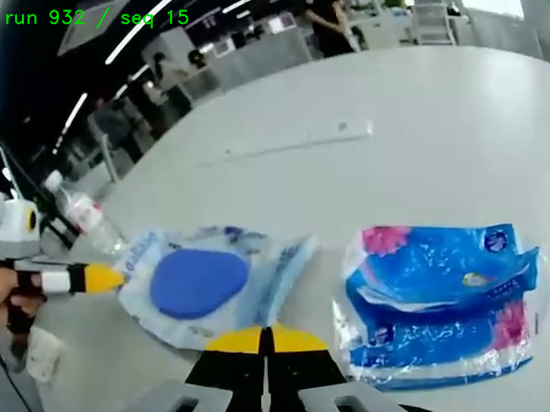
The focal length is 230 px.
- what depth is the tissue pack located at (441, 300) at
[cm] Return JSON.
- {"value_cm": 9.5}
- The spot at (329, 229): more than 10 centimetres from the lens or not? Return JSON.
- {"value": true}
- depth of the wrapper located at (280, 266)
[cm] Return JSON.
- {"value_cm": 16.7}
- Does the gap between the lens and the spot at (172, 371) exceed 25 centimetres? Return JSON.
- {"value": false}
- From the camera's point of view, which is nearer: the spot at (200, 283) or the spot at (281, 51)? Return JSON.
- {"value": "spot at (200, 283)"}
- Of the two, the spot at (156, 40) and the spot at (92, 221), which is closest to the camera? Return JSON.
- {"value": "spot at (92, 221)"}
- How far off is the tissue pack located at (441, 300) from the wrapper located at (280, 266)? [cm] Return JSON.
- {"value_cm": 11.3}
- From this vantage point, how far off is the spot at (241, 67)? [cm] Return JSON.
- {"value_cm": 91.5}
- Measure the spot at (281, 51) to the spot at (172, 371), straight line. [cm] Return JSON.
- {"value_cm": 105.8}
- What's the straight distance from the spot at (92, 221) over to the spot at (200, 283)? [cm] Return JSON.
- {"value_cm": 24.5}
